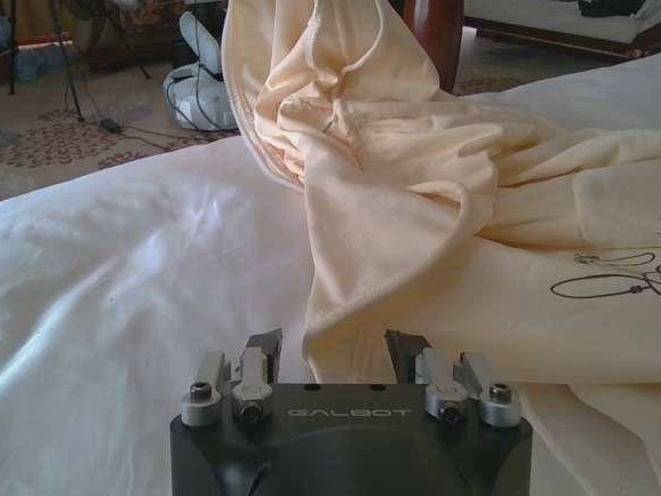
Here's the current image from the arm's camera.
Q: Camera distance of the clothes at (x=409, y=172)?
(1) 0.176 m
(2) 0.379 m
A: (2) 0.379 m
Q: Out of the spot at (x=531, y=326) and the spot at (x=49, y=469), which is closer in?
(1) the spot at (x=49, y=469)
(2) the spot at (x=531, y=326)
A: (1) the spot at (x=49, y=469)
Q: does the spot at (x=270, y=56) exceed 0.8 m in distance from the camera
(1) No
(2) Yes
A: (1) No
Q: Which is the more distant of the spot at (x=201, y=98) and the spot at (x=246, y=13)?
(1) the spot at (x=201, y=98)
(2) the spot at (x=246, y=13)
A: (1) the spot at (x=201, y=98)
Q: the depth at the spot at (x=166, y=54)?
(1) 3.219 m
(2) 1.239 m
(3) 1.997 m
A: (1) 3.219 m
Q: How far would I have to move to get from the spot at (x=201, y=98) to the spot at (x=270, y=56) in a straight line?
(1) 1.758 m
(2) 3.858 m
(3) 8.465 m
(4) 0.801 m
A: (1) 1.758 m
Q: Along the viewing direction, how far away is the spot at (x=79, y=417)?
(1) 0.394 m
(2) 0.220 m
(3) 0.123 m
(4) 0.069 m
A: (2) 0.220 m
